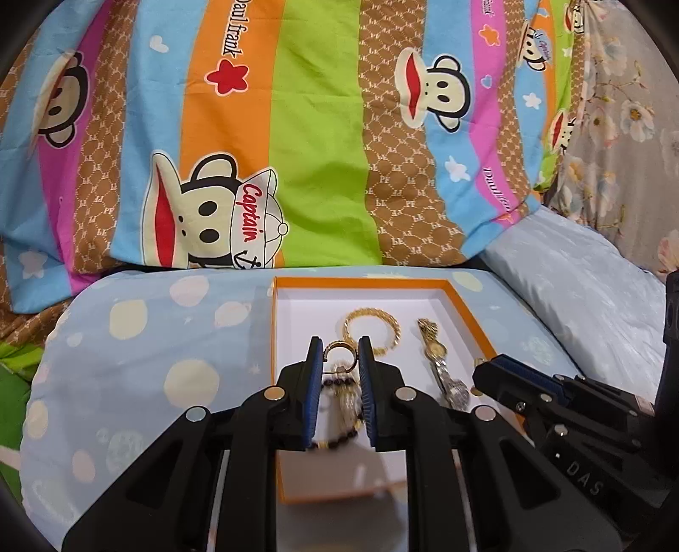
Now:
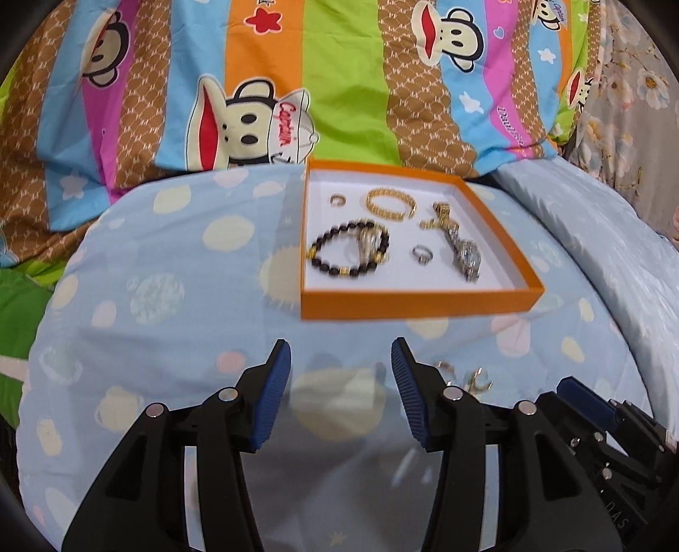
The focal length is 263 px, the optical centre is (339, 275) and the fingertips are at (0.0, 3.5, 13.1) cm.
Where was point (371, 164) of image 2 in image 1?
[349, 279]
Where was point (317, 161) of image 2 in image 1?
[286, 277]
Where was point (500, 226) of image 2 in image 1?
[488, 345]
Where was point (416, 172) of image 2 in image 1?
[399, 281]
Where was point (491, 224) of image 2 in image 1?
[479, 341]
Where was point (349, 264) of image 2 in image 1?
[327, 437]
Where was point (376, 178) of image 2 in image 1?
[354, 293]
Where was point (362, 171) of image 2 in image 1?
[338, 287]
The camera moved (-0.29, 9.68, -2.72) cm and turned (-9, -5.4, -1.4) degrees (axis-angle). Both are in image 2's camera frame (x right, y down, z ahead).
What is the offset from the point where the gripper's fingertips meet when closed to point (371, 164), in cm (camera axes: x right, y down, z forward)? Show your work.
Same point in image 1: (349, 279)
Lens distortion: too large to triangulate
Estimated depth ≈ 30.2 cm
Right of the camera ≈ 4.0 cm
Down from the camera ≈ -13.6 cm
From the fingertips = (right, down, depth) - fingertips = (4.0, -13.6, 30.2) - (0.0, 3.5, 13.1) = (4.0, -17.1, 17.1) cm
Would the fingertips close on that exact spot? no
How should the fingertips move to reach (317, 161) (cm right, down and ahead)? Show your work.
Same point in image 1: (286, 277)
Lens distortion: too large to triangulate
Estimated depth ≈ 29.3 cm
Right of the camera ≈ -2.6 cm
Down from the camera ≈ -13.6 cm
From the fingertips = (right, down, depth) - fingertips = (-2.6, -13.6, 29.3) - (0.0, 3.5, 13.1) = (-2.6, -17.1, 16.2) cm
Would the fingertips close on that exact spot? no
